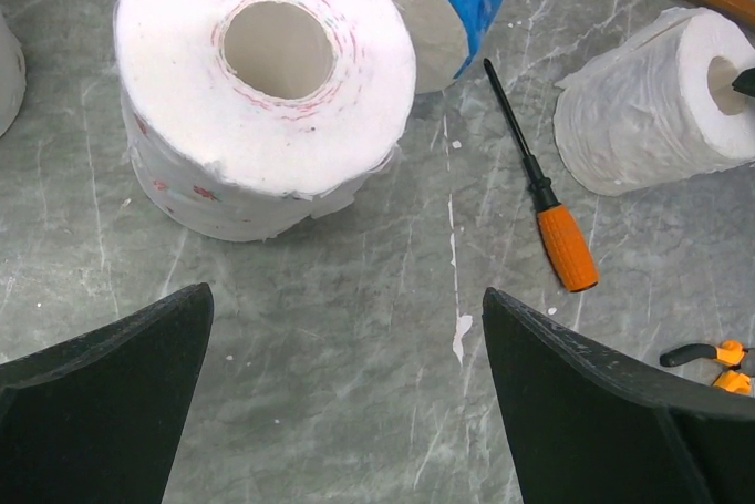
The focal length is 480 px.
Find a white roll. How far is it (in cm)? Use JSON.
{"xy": [658, 124], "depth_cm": 30.9}
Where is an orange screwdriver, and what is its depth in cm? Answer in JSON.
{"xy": [567, 248], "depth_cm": 34.3}
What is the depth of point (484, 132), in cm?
35.4
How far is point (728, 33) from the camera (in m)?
0.319
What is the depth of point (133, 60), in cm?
15.0
